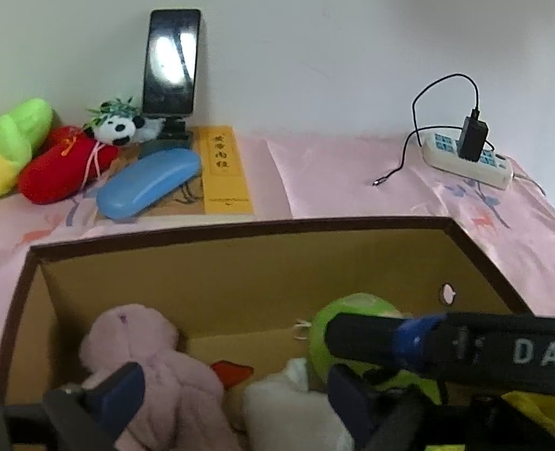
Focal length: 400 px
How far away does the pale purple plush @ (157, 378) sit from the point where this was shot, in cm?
around 21.4 cm

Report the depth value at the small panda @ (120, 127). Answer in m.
around 0.481 m

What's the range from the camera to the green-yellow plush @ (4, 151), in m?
around 0.393 m

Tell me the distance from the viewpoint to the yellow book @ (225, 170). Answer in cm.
around 50.9 cm

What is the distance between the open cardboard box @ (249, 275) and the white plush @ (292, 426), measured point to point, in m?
around 0.116 m

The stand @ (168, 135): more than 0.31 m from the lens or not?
yes

